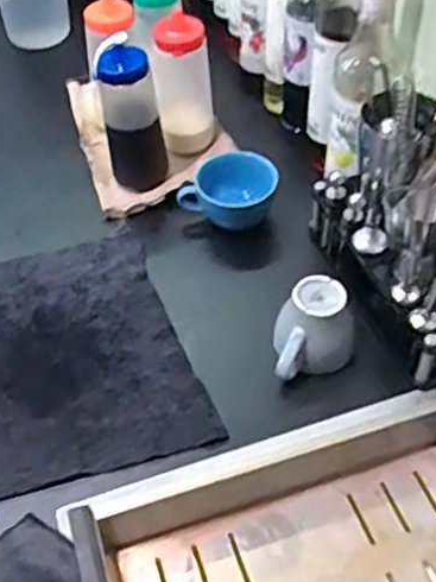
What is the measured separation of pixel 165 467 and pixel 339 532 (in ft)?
0.54

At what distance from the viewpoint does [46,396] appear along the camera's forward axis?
72.1 centimetres

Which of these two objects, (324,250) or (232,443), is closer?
(232,443)

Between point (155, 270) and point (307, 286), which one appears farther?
point (155, 270)

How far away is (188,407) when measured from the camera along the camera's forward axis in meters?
0.71

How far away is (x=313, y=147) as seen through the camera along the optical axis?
3.132ft

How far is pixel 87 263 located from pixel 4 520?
0.30 m

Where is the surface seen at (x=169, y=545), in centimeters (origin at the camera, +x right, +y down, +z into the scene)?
(-4.4, 22.8, 67.0)

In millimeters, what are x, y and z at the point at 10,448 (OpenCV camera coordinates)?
(-197, 149, 691)

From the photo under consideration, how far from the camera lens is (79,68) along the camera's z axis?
3.756 ft

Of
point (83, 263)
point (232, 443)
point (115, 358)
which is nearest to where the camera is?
point (232, 443)

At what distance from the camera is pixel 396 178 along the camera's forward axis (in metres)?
0.75

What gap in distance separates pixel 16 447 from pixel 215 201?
349 millimetres

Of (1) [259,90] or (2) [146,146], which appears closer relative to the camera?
(2) [146,146]

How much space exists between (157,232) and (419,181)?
0.32 metres

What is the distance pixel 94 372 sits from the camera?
74.0 cm

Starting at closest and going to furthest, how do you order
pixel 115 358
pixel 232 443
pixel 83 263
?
pixel 232 443 < pixel 115 358 < pixel 83 263

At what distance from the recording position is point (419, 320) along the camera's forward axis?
0.69 meters

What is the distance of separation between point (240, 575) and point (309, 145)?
1.791 ft

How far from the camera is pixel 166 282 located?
2.724ft

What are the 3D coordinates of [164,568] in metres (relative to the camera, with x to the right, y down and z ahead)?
(-0.047, 0.241, 0.654)

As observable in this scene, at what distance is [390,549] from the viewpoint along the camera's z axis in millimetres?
663

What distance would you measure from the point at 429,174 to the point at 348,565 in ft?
1.18
